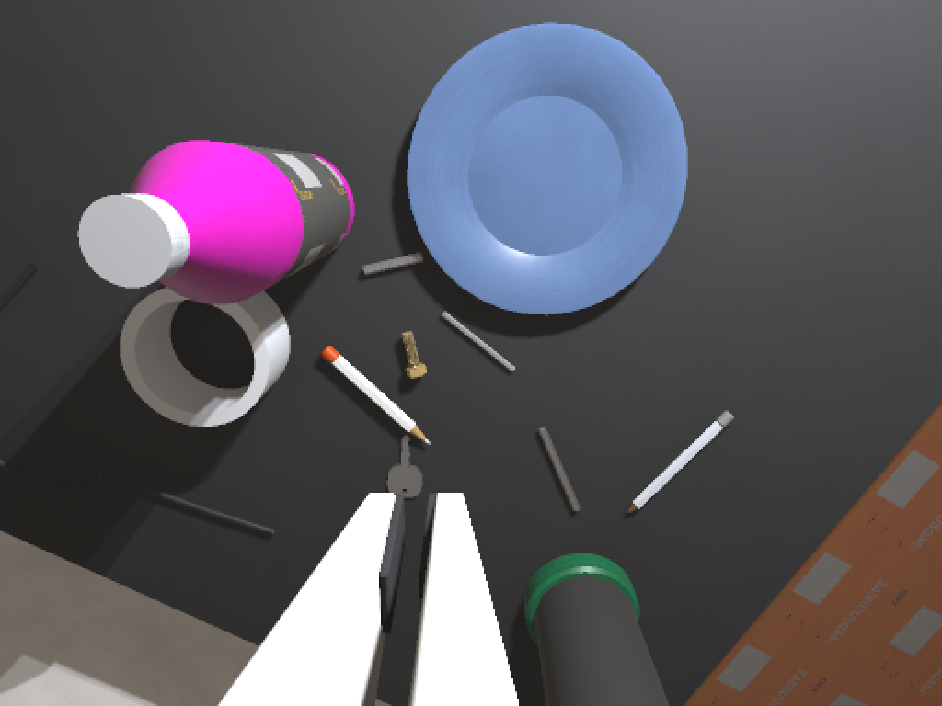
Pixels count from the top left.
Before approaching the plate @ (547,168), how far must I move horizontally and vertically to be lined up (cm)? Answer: 6.3 cm to the right, 6.5 cm up
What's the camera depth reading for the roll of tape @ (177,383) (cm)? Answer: 42.1 cm
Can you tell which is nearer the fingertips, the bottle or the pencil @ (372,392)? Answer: the bottle
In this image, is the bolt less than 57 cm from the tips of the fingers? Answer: yes
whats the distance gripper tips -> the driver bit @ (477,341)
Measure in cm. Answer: 31.1 cm
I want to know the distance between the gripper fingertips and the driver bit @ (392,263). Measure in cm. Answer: 30.8 cm
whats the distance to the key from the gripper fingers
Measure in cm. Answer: 34.5 cm
